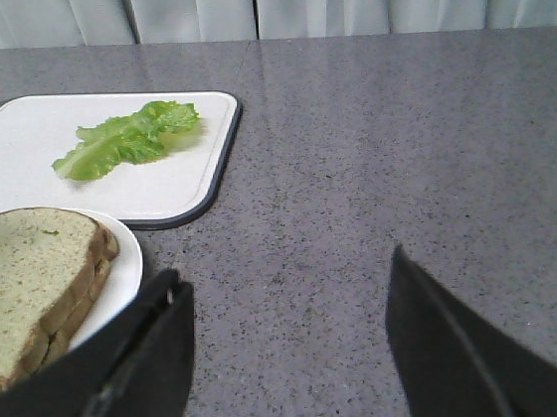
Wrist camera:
(1) If the lettuce were nudged toward the picture's centre line, which way would it travel, left or right?
Solution: right
(2) Suppose a toy car drives from the plate located at 119,290 straight to the photo's right side. Does it have to cross the middle of the photo?
Solution: yes
